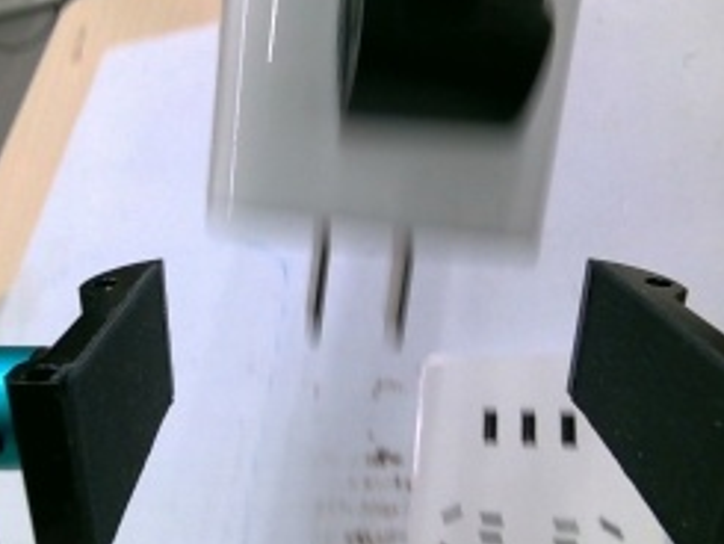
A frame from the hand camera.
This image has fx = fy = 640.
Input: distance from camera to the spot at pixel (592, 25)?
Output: 14.5 in
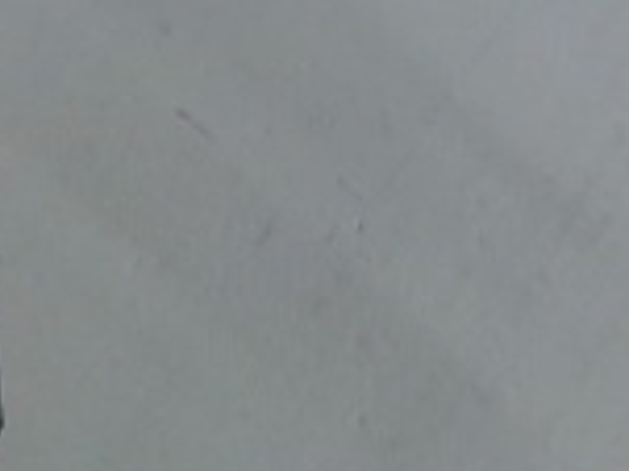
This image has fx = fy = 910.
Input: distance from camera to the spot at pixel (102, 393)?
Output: 10.4 in
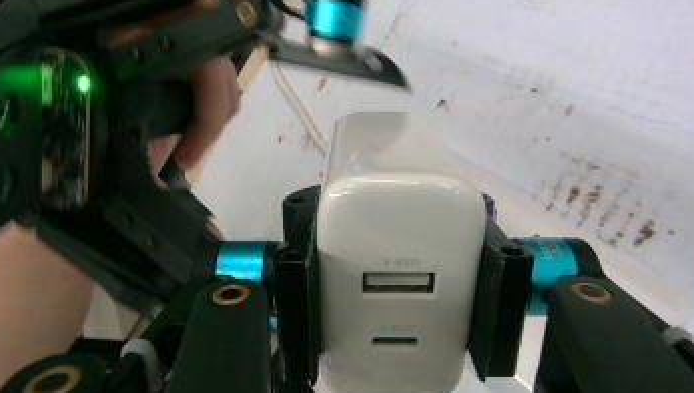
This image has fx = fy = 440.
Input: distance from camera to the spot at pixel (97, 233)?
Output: 5.8 in
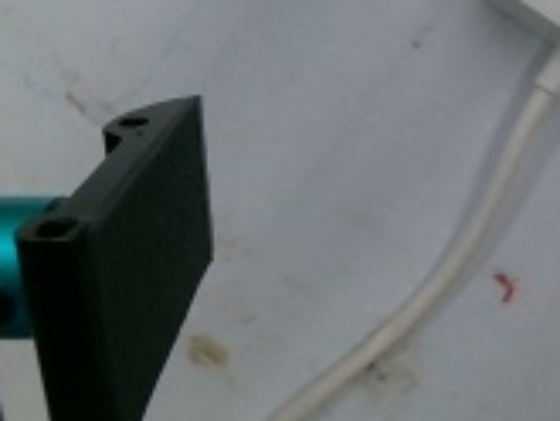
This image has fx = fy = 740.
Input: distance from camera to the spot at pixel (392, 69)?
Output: 10.4 in
